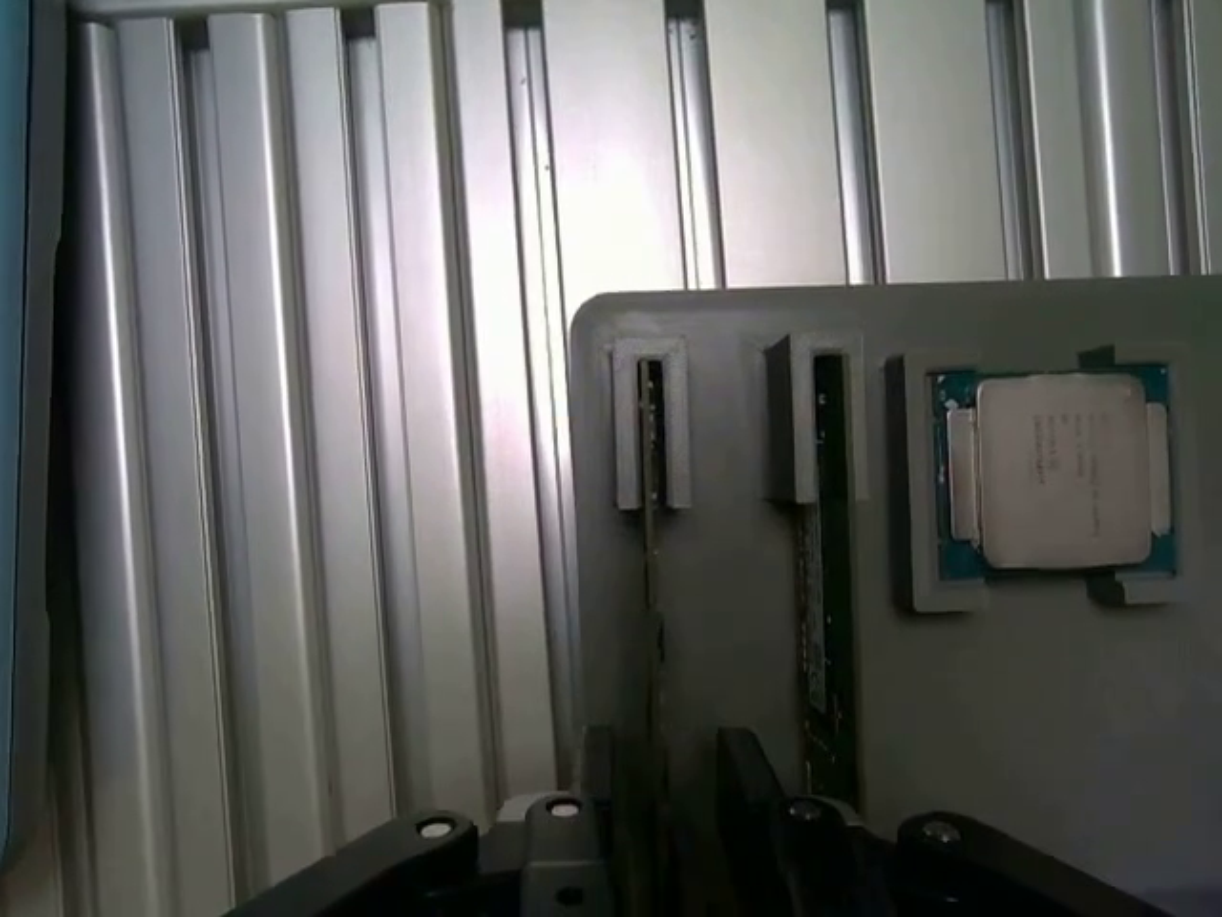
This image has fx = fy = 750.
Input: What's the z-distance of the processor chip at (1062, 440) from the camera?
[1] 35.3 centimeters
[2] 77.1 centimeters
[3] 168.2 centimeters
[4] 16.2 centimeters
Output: 4
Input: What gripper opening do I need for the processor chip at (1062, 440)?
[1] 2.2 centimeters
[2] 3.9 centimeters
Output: 2
